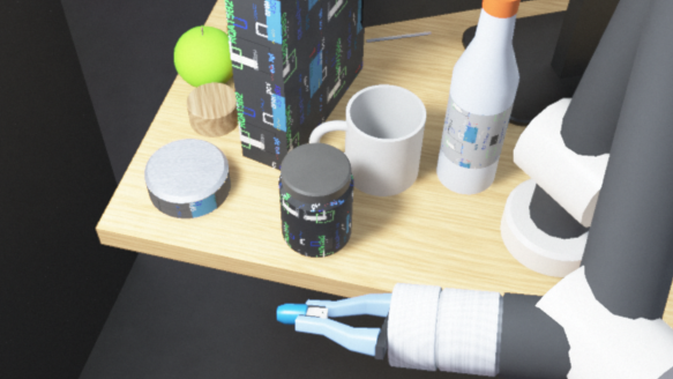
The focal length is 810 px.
Prompt: Could you check which is nearer to the camera, the bottle located at [481, 96] or the spot at pixel [147, 102]?
Response: The bottle located at [481, 96] is nearer the lens.

Prompt: Depth reading at the jar located at [315, 200], in centimeters?
Response: Its depth is about 71.1 cm.

Prompt: Calculate the distance from the cylinder located at [212, 110] to the plug located at [297, 310]. Answer in centimeters.
Response: Approximately 33.3 cm.

Prompt: Between the cylinder located at [212, 110] and the plug located at [297, 310], which is nearer the lens?
Response: Should be the plug.

